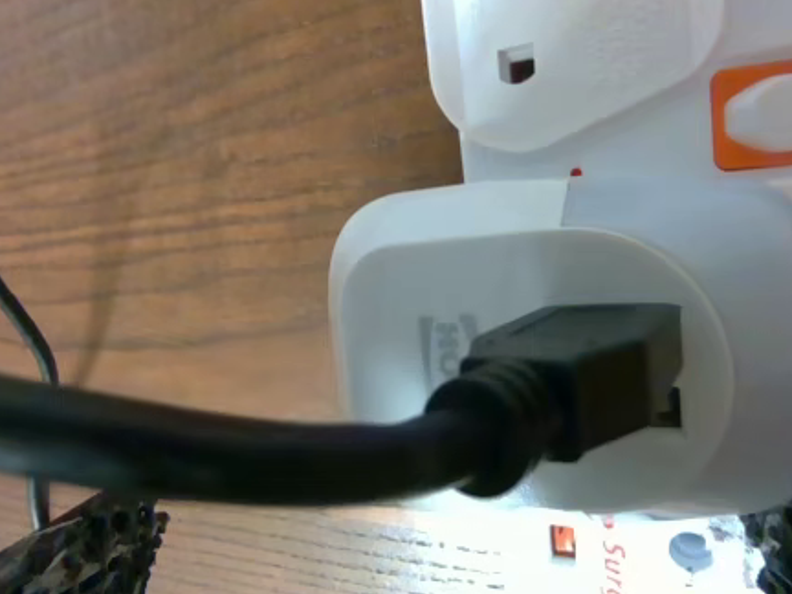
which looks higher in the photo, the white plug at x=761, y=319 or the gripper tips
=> The white plug at x=761, y=319 is higher in the photo.
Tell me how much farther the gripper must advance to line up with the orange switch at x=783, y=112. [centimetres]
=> Looks like 2.2 centimetres.
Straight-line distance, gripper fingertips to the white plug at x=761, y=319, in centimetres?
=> Close to 5.8 centimetres.
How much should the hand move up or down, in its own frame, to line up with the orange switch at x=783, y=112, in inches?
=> Move 2.3 inches up.
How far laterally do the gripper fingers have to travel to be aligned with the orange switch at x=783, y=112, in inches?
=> That's 2.1 inches right.
